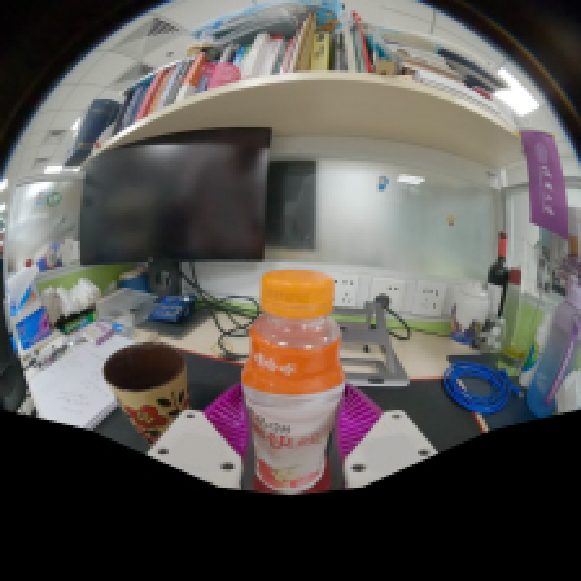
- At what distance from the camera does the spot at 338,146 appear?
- 471 mm
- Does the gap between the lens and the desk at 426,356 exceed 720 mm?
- No
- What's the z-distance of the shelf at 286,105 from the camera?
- 321 mm
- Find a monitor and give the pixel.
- 175,201
